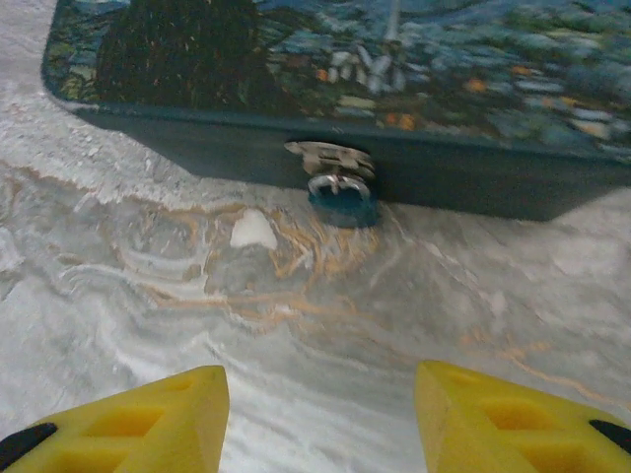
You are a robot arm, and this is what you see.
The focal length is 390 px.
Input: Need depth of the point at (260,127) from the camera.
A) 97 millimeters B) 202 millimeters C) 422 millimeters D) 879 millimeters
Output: A
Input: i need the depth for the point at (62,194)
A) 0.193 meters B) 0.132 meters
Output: A
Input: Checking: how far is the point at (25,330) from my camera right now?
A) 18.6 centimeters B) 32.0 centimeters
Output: A
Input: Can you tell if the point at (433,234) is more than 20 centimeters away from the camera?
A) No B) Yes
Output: A
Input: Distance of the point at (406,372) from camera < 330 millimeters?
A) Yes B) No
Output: A
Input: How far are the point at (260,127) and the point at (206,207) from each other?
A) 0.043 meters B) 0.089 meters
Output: B
